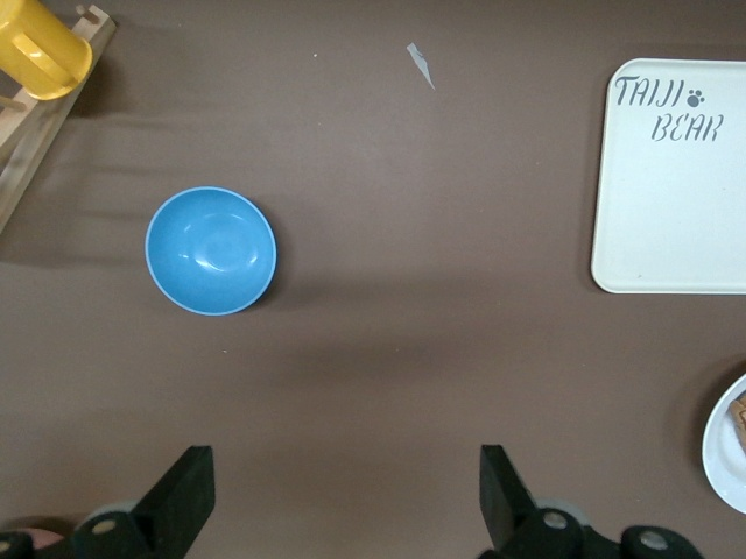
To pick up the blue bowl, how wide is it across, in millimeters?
131 mm

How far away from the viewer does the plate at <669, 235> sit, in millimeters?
537 mm

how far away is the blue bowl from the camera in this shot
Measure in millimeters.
509 mm

